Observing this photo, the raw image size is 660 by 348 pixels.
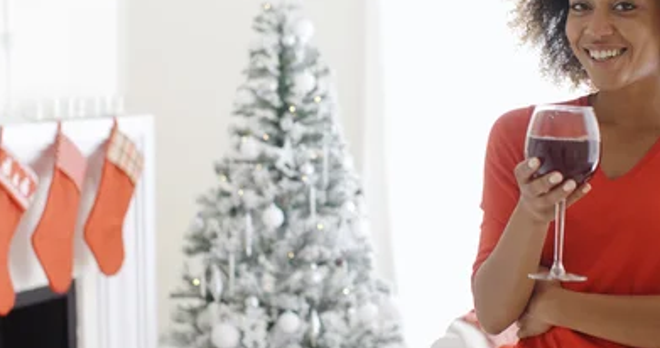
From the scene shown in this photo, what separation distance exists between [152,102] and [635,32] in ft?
11.2

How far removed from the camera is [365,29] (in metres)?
4.43

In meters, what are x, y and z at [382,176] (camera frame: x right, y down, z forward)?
(0.21, 0.01, 4.43)

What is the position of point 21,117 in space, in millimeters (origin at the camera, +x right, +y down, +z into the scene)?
(-893, -164, 3234)

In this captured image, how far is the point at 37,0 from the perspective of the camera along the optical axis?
3.35 metres

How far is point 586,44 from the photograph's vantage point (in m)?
1.45

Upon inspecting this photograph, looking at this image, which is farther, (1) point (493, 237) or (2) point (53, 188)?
(2) point (53, 188)

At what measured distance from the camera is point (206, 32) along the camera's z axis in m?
4.60

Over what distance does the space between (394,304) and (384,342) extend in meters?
0.14

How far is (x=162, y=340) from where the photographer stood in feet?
11.9

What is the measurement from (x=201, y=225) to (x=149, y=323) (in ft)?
1.23

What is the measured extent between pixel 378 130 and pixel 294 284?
1132mm

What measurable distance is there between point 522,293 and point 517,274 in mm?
34

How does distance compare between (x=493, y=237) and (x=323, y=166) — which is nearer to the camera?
(x=493, y=237)

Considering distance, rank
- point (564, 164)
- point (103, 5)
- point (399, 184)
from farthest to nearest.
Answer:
point (399, 184) → point (103, 5) → point (564, 164)

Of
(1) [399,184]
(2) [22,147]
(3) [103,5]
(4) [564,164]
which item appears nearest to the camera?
(4) [564,164]

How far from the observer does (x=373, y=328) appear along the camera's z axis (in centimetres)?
353

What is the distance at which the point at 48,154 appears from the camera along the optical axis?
320 centimetres

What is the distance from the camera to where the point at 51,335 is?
347 centimetres

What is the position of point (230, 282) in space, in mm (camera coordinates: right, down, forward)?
(-313, 343, 3495)

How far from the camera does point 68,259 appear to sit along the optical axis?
125 inches

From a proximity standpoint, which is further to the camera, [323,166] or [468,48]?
[468,48]

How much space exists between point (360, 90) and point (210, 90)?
63 centimetres
